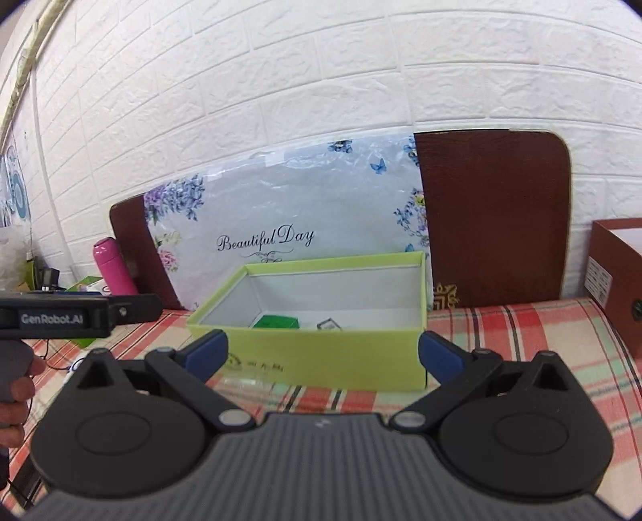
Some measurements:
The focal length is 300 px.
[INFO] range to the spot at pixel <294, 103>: 14.7 inches
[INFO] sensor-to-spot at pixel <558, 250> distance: 12.5 inches
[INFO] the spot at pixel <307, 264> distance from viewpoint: 17.0 inches
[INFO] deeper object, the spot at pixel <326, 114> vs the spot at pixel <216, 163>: the spot at pixel <216, 163>
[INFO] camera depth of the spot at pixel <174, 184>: 18.2 inches
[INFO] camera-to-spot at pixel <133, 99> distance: 17.1 inches
